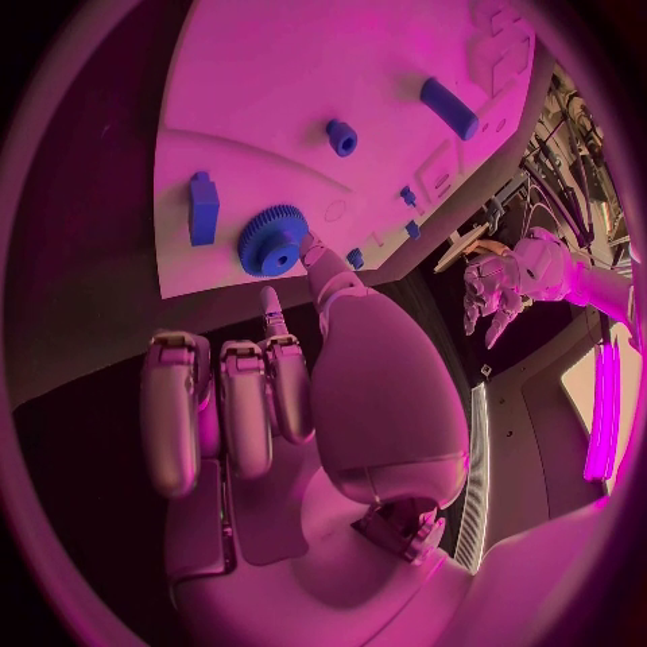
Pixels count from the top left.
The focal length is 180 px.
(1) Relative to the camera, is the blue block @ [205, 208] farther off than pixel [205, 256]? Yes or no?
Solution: No
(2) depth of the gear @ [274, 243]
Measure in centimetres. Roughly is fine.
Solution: 12 cm
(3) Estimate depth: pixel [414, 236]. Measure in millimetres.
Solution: 267 mm
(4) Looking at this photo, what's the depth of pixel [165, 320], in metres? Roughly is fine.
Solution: 0.14 m
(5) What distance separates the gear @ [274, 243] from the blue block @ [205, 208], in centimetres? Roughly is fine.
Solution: 6 cm
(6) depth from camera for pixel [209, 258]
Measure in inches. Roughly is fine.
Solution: 5 in
